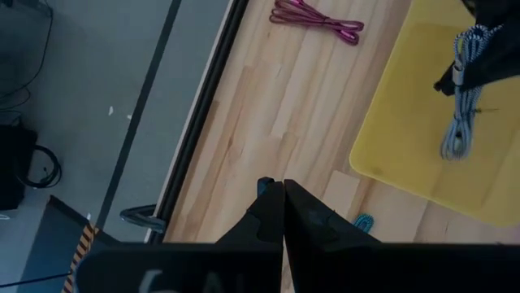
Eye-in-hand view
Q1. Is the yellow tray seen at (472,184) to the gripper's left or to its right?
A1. right

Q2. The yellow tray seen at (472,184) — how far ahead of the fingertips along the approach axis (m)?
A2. 0.216m

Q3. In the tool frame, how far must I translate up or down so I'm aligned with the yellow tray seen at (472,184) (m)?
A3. down: 0.108m

